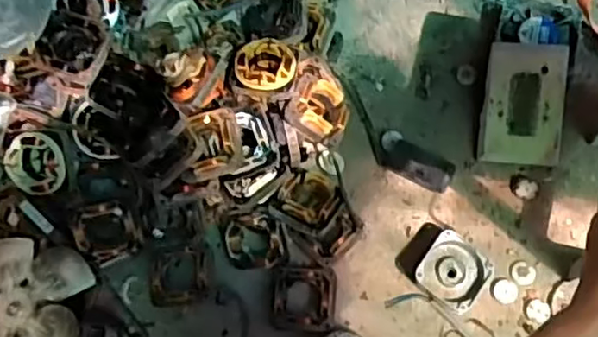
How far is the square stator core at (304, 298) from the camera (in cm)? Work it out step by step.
Opposite edges: (303, 265), (303, 332)
True size ≈ 8.7 cm
Apparent size = 332 - 265 = 67 px
Focal length ≈ 650 px
Distance = focal length * true size / apparent size = 650 * 8.7 / 67 = 84.4 cm
